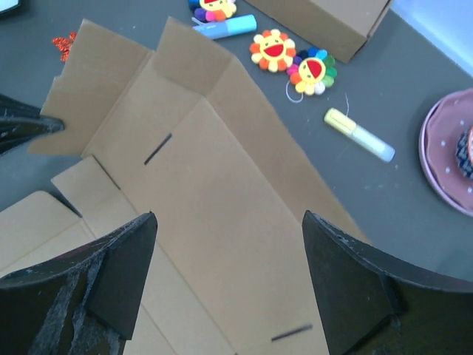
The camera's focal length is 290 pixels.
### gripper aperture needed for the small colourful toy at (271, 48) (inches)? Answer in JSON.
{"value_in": 2.6}

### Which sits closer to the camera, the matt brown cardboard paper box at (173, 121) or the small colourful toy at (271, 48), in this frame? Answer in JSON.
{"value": "matt brown cardboard paper box"}

